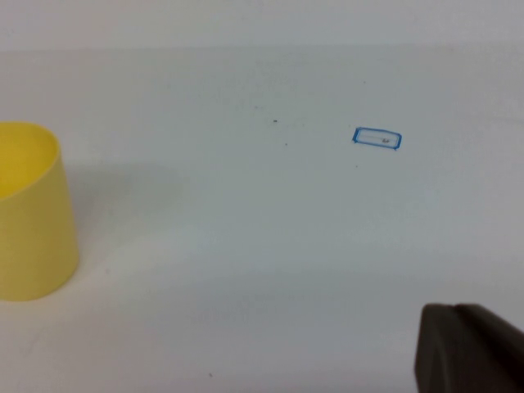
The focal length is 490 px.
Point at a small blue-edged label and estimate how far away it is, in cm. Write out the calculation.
Position in the image: (376, 139)
Endpoints: (353, 133), (400, 142)
Size in pixels = √((400 - 353)² + (142 - 133)²) = 48 px
Physical size ≈ 3.7 cm
Depth = focal length · physical size / size in pixels = 490 · 3.7 / 48 = 37.8 cm
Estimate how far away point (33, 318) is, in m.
0.27
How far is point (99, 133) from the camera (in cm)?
40.9
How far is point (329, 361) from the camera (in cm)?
25.3
